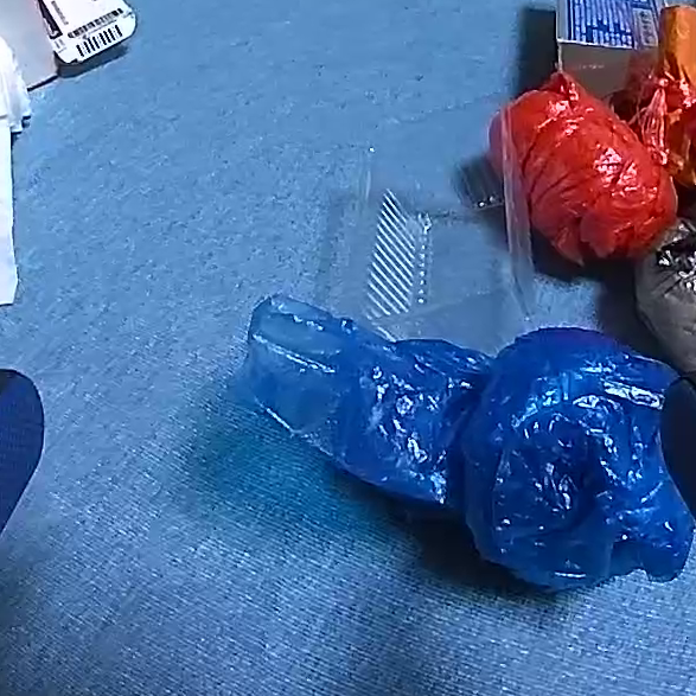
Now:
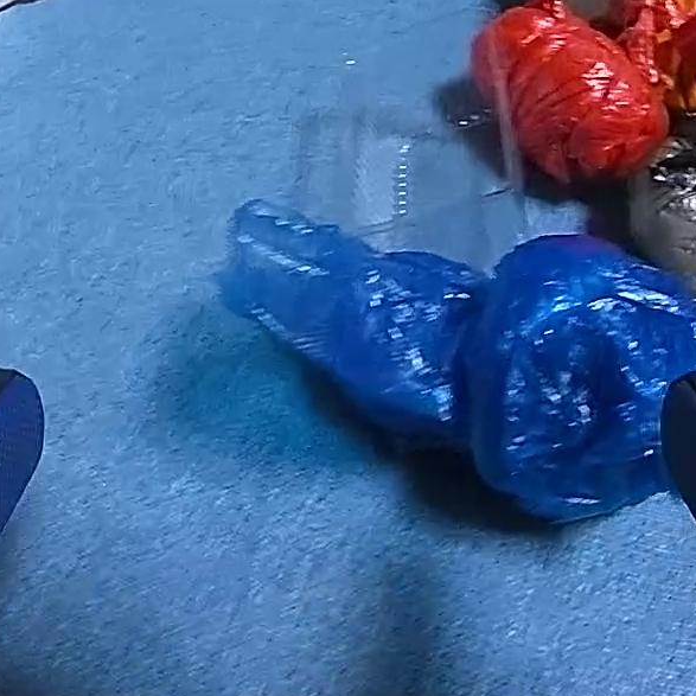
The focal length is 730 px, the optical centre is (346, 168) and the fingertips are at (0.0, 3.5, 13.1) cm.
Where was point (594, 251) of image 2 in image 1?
[587, 345]
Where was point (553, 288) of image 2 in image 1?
[544, 384]
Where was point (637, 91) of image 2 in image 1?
[646, 176]
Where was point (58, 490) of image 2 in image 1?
[97, 550]
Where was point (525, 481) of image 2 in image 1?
[516, 557]
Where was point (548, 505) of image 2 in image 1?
[539, 577]
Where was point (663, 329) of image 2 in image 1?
[644, 424]
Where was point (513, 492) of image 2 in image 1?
[507, 565]
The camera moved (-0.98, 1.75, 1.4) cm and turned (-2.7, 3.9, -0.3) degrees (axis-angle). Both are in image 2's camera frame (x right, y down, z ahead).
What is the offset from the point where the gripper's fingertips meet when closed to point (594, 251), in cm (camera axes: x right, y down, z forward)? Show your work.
Match in image 1: (587, 345)
Lens distortion: significant, but it mostly cancels in the depth
Without the rotation = (587, 345) rotated by (2.7, -3.9, 0.3) degrees = (530, 307)
Shift in x = 530 − 594 = -64 px
Pixels from centre = 530 − 346 = 184 px
Depth = (focal length × move right − pixels from centre × move ahead) ÷ shift = (730 × (-0.98) − 184 × 1.4) ÷ (-64) = (-715.4 − 257.6) ÷ (-64) = -973 ÷ (-64) = 15.2 cm
Right of the camera ≈ 5.4 cm
Down from the camera ≈ 1.8 cm
Offset = (right, down, depth) − fingertips = (5.4, 1.8, 15.2) − (0.0, 3.5, 13.1) = (5.4, -1.7, 2.1) cm
Between the fingers? no
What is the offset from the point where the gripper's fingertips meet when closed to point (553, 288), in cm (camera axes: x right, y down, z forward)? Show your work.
Match in image 1: (544, 384)
Lens distortion: significant, but it mostly cancels in the depth
Without the rotation = (544, 384) rotated by (2.7, -3.9, 0.3) degrees = (488, 345)
Shift in x = 488 − 553 = -65 px
Pixels from centre = 488 − 346 = 142 px
Depth = (focal length × move right − pixels from centre × move ahead) ÷ shift = (730 × (-0.98) − 142 × 1.4) ÷ (-65) = (-715.4 − 198.8) ÷ (-65) = -914.2 ÷ (-65) = 14.1 cm
Right of the camera ≈ 4.2 cm
Down from the camera ≈ 2.4 cm
Offset = (right, down, depth) − fingertips = (4.2, 2.4, 14.1) − (0.0, 3.5, 13.1) = (4.2, -1.1, 1.0) cm
Between the fingers? maybe
